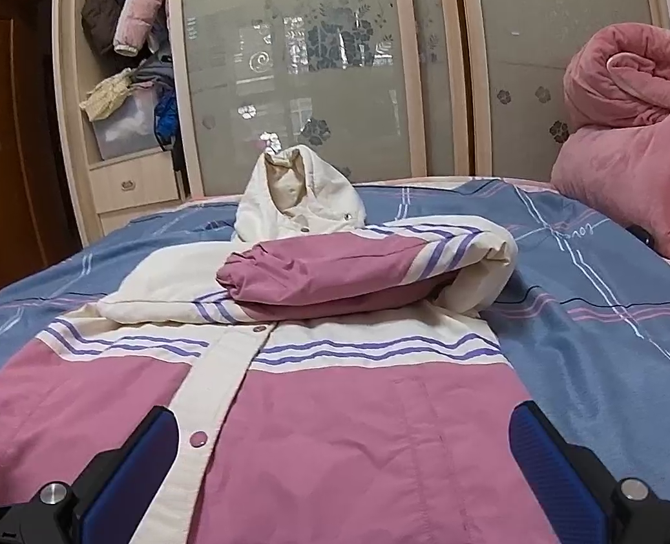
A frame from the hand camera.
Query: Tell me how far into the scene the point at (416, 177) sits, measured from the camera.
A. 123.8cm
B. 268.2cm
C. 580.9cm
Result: A
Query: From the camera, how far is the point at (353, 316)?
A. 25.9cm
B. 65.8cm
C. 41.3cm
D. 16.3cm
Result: C
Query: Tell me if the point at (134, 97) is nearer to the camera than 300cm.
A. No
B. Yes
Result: B
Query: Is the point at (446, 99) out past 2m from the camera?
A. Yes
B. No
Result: B
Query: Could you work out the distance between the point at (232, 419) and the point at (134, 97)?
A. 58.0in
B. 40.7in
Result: A
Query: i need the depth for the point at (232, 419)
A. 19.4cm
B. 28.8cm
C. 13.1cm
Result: B
